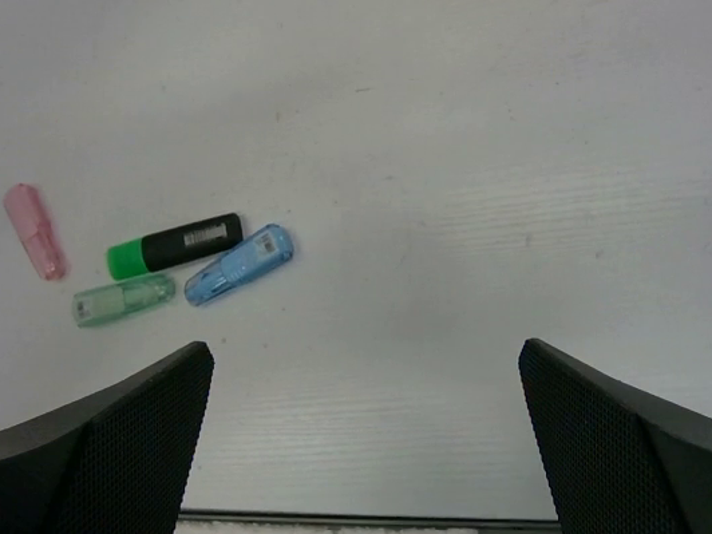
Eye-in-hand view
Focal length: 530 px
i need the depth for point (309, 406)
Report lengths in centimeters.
34.2 centimeters or so.
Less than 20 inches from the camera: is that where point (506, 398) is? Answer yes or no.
yes
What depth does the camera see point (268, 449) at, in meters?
Looks like 0.349 meters.
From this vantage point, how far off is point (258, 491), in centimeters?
Around 34.8 centimeters.
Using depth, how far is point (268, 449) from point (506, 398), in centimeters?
Roughly 16.0 centimeters in a straight line.
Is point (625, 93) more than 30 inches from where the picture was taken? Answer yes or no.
no
